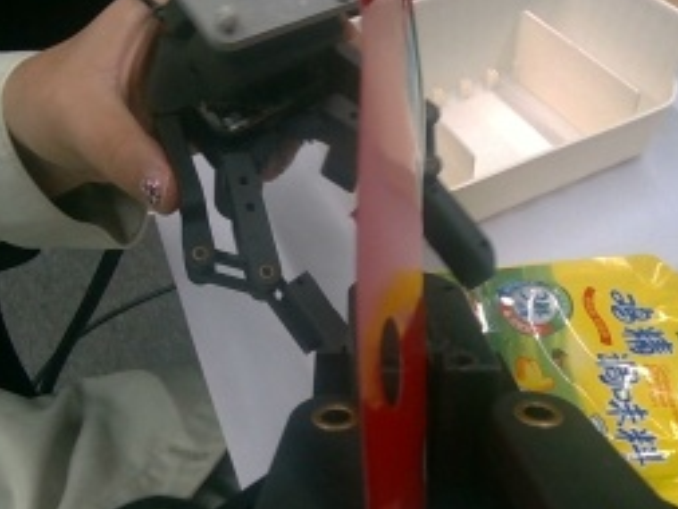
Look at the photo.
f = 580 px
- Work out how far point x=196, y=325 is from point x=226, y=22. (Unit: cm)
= 22.9
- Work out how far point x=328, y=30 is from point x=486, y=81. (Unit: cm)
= 30.3
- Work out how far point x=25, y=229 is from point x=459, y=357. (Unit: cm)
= 26.5
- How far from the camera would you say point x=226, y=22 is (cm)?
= 16.7
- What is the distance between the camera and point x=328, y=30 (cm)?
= 20.4
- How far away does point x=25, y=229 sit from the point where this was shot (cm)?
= 28.4
